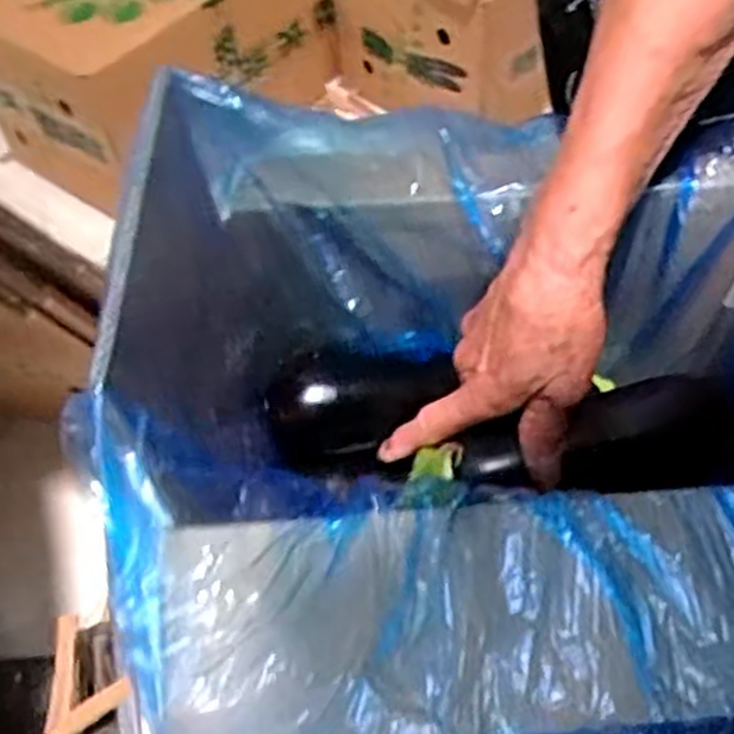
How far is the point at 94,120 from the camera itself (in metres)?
0.788

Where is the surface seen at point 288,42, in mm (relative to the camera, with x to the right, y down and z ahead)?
(-81, -344, 907)

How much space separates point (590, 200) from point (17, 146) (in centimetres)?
74.8

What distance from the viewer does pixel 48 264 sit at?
455 mm

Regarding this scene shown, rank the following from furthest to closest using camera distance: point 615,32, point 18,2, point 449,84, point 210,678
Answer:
point 449,84, point 18,2, point 615,32, point 210,678

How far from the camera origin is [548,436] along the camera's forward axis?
16.72 inches

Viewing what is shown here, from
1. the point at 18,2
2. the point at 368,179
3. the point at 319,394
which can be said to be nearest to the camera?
the point at 368,179

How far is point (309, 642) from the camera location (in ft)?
0.919

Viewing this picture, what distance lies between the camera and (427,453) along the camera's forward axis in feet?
1.477

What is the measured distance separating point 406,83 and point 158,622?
29.95 inches

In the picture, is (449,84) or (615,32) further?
(449,84)

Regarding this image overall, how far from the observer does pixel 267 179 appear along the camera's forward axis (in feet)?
1.350

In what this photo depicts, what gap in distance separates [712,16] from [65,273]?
344 mm

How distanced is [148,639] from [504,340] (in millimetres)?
211

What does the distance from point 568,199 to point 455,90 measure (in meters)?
0.541

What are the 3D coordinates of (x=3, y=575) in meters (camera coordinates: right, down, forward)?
(-0.300, 0.174, 0.724)

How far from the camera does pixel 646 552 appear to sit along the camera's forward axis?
12.12 inches

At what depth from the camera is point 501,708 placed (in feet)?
1.007

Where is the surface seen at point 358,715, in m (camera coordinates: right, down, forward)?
(-0.002, 0.126, 0.303)

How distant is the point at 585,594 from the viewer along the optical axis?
30.0 centimetres

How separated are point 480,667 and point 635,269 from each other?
0.835 ft

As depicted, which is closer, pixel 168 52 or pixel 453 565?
pixel 453 565

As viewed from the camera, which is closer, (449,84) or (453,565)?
(453,565)
